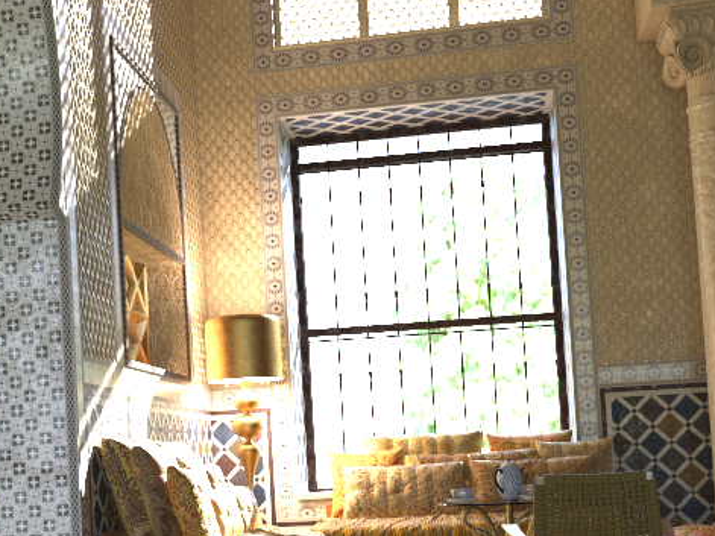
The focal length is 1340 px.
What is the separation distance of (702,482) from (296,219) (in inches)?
200

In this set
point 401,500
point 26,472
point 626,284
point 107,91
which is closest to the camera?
point 26,472

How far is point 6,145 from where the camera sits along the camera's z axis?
922 cm

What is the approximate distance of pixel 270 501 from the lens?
45.1 feet

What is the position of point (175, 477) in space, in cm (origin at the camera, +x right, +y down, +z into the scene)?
(-128, 147, 932)

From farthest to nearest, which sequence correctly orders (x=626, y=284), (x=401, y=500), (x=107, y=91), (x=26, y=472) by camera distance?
(x=626, y=284)
(x=401, y=500)
(x=107, y=91)
(x=26, y=472)

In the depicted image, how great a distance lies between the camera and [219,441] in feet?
45.5

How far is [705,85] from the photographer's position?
13.1m

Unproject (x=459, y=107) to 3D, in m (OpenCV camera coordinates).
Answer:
(1.03, -1.66, 14.45)

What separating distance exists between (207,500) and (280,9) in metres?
6.75

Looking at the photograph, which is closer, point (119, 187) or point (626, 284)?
point (119, 187)

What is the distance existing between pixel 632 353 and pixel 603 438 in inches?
34.8

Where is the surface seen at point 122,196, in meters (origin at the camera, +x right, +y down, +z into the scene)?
(-1.89, -0.58, 10.80)

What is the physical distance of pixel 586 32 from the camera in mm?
14132

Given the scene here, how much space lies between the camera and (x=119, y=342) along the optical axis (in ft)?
34.0

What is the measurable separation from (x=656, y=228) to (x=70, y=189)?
6.63 metres

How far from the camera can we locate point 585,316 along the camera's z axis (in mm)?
13731

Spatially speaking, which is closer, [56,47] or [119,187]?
[56,47]

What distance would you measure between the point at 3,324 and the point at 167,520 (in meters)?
1.81

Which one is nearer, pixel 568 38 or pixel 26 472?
pixel 26 472

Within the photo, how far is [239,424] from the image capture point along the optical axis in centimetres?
1296

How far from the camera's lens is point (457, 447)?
527 inches

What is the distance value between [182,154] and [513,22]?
3624mm
